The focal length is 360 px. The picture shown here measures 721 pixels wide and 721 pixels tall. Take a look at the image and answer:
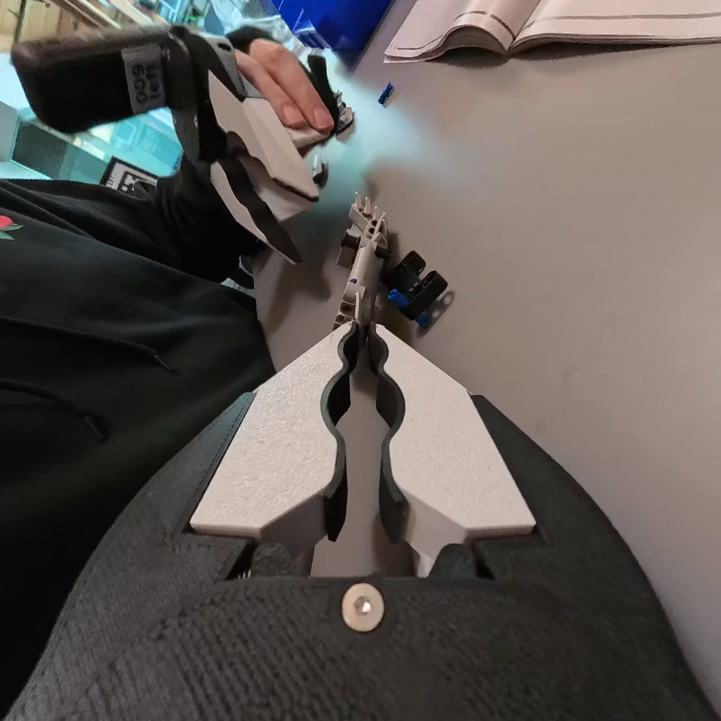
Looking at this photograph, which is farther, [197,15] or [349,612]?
[197,15]

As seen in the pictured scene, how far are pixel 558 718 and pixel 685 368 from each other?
0.280 ft

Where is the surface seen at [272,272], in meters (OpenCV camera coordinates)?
(-0.094, -0.093, 0.386)

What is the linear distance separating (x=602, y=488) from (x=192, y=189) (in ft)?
1.39

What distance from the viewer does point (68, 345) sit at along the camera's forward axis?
23.0 centimetres

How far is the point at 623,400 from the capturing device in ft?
0.32

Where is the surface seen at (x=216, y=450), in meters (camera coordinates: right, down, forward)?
(-0.031, 0.020, 0.078)

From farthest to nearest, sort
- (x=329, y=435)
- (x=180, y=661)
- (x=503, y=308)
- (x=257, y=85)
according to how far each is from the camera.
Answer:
(x=257, y=85) > (x=503, y=308) > (x=329, y=435) > (x=180, y=661)

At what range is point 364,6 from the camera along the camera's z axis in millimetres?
370

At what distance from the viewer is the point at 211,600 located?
50 mm

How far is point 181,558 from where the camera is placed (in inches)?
2.34

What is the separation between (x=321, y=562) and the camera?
171 mm

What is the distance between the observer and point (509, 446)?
7.9 cm

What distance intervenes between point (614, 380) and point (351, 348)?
7.9 centimetres

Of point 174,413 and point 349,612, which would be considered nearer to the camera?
point 349,612

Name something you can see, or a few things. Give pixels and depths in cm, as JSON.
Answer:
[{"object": "assembly", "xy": [364, 263], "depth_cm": 16.2}, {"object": "lone blue pin", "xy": [384, 93], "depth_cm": 29.2}]

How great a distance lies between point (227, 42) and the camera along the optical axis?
0.683 feet

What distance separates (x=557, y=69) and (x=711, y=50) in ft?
0.20
